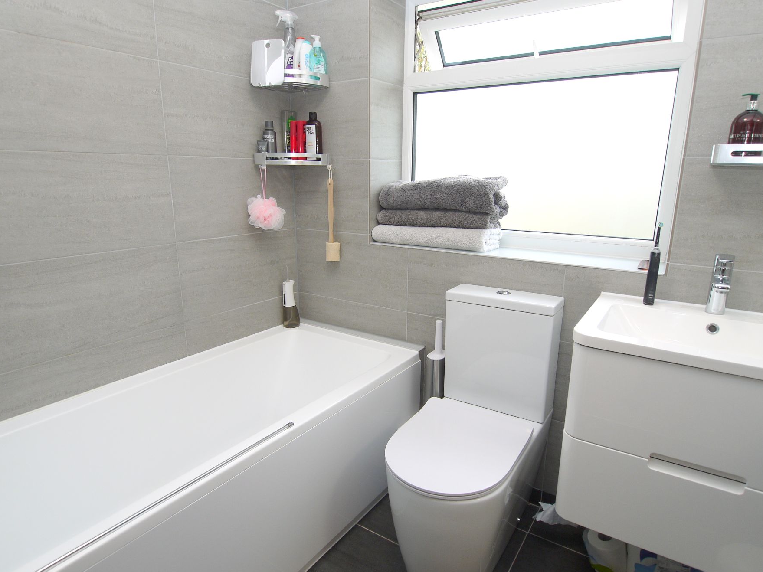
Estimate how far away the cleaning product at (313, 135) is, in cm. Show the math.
Edges: (313, 111), (314, 153)
Real span across the line of sight ≈ 17.4 cm
Span in the image = sqrt((314 - 313)^2 + (153 - 111)^2) = 42 px
Focal length ≈ 460 px
Depth = focal length * real span / span in the image = 460 * 17.4 / 42 = 190.6 cm
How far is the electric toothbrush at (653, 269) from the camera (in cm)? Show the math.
Edges: (659, 222), (648, 305)
Real span across the line of sight ≈ 24.1 cm
Span in the image = sqrt((659 - 648)^2 + (305 - 222)^2) = 84 px
Depth = focal length * real span / span in the image = 460 * 24.1 / 84 = 132.0 cm
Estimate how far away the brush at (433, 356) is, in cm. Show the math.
Edges: (437, 320), (433, 397)
Real span across the line of sight ≈ 30.1 cm
Span in the image = sqrt((437 - 433)^2 + (397 - 320)^2) = 77 px
Depth = focal length * real span / span in the image = 460 * 30.1 / 77 = 179.8 cm
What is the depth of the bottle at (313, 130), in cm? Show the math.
Edges: (313, 111), (314, 153)
Real span across the line of sight ≈ 17.4 cm
Span in the image = sqrt((314 - 313)^2 + (153 - 111)^2) = 42 px
Depth = focal length * real span / span in the image = 460 * 17.4 / 42 = 190.6 cm
